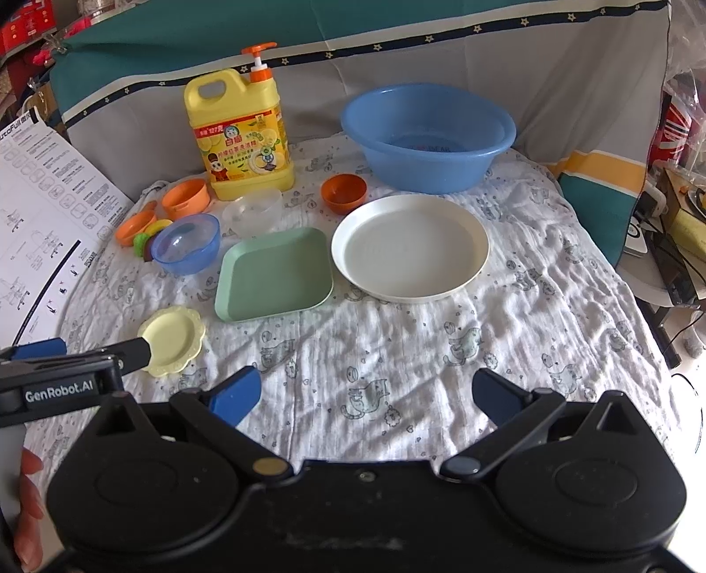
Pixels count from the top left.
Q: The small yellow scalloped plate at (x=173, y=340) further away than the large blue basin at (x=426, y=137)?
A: No.
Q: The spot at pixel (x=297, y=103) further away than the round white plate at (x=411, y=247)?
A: Yes.
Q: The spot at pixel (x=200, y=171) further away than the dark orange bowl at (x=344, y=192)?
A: Yes.
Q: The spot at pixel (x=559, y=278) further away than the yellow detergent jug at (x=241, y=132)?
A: No.
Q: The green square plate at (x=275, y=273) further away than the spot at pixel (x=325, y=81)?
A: No.
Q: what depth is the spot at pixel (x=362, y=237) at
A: Depth: 43 centimetres.
